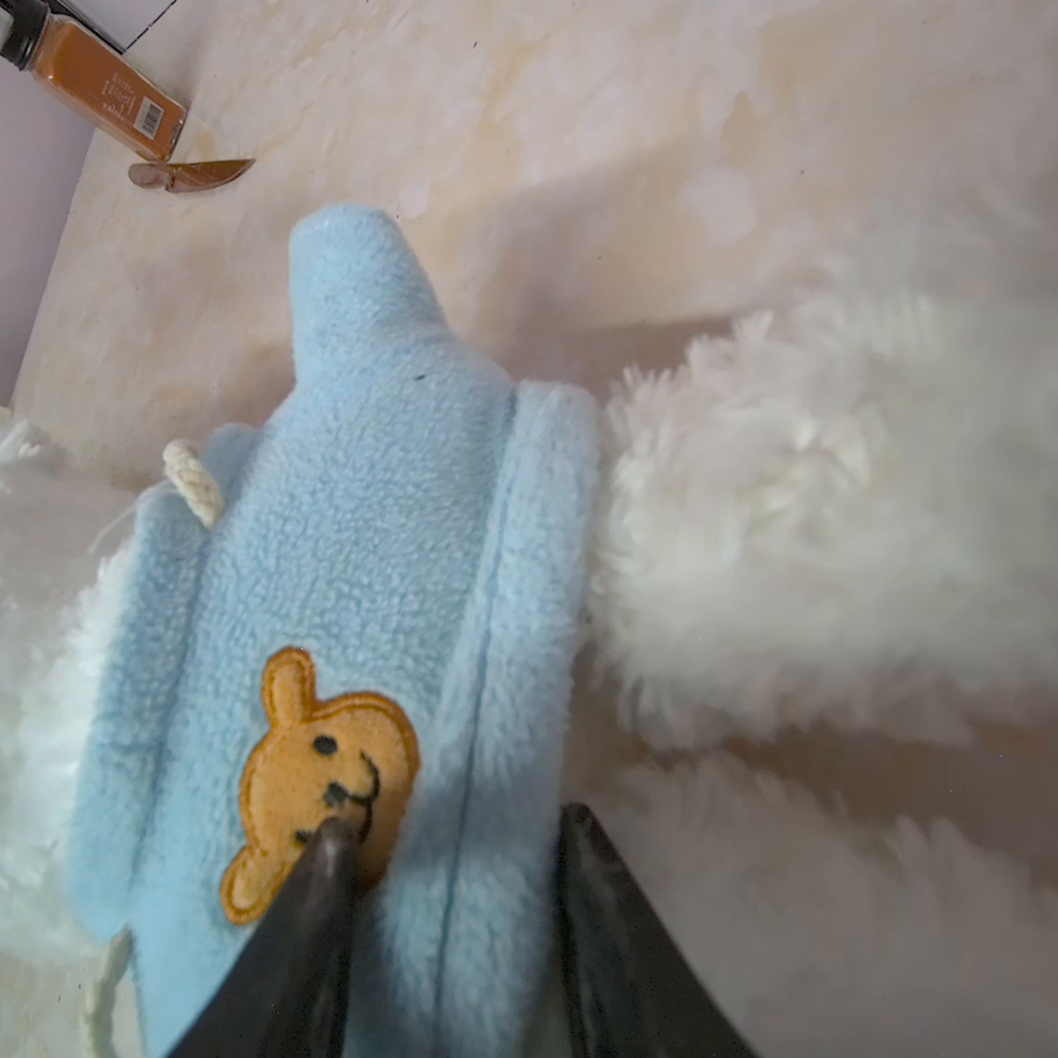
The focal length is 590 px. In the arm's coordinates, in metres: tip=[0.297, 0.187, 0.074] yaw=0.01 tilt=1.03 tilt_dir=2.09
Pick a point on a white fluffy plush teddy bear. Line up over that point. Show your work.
White fluffy plush teddy bear: pixel (1055, 380)
Going straight down, the gripper lands at: (445, 840)
Gap right in the picture ≈ 0.096 m
Gap up in the picture ≈ 0.070 m
Picture right, in the arm's axes = (cos(yaw), sin(yaw)) = (cos(0.01), sin(0.01)) = (1.000, 0.010)
Picture up, in the arm's axes = (-sin(yaw), cos(yaw)) = (-0.010, 1.000)
Move = gap right * picture right + gap up * picture up = 0.096 * (1.000, 0.010) + 0.070 * (-0.010, 1.000) = (0.095, 0.071) m
Target = tip + move = (0.297, 0.187) + (0.095, 0.071) = (0.392, 0.258) m
Distance to move = sqrt(0.095^2 + 0.071^2) = 0.119 m
Lined up before moving (within 0.02 m)? 0.119 >= 0.02, so no
